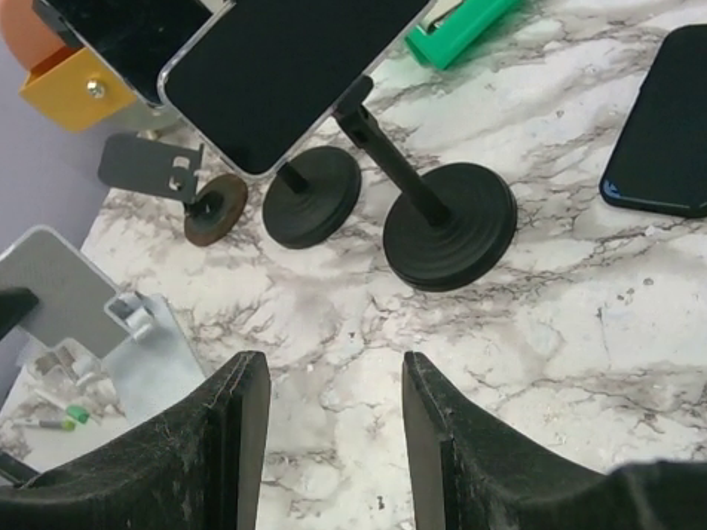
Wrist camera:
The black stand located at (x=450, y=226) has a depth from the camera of 0.46 m.
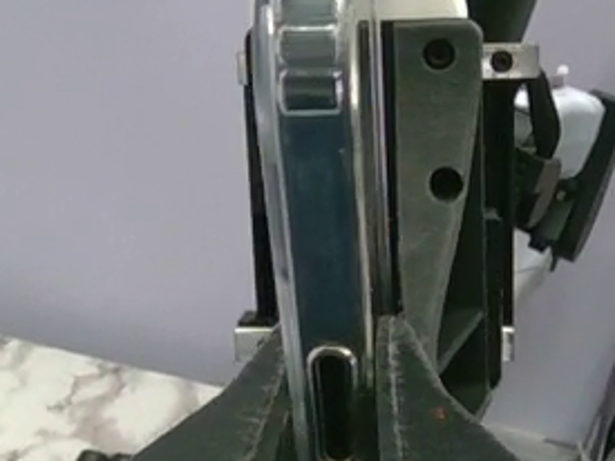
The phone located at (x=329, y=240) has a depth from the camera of 0.10 m.
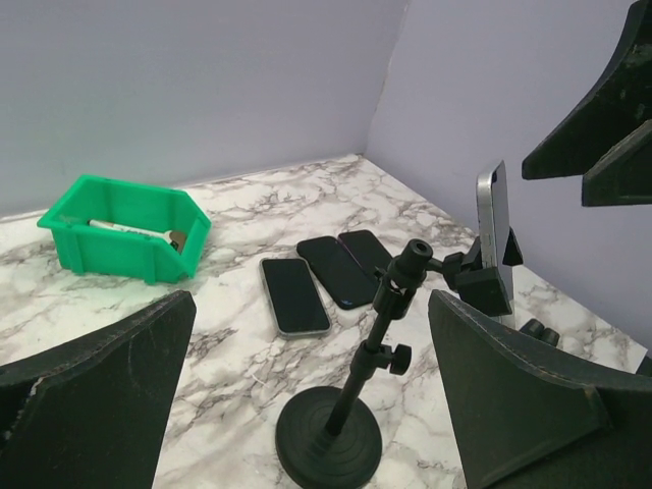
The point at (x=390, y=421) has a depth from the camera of 0.45 m.
